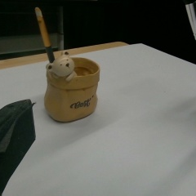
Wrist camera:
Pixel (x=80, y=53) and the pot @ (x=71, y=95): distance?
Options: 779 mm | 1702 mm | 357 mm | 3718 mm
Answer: 357 mm
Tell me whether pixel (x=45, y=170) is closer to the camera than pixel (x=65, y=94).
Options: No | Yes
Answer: Yes
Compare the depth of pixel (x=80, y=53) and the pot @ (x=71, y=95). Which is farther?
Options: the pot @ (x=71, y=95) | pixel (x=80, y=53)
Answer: pixel (x=80, y=53)
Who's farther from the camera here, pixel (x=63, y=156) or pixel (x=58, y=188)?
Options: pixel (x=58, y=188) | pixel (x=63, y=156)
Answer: pixel (x=63, y=156)
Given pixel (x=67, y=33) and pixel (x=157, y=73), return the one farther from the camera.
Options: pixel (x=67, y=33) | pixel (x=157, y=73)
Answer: pixel (x=67, y=33)
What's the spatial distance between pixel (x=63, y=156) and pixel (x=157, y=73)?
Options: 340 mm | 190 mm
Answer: 340 mm
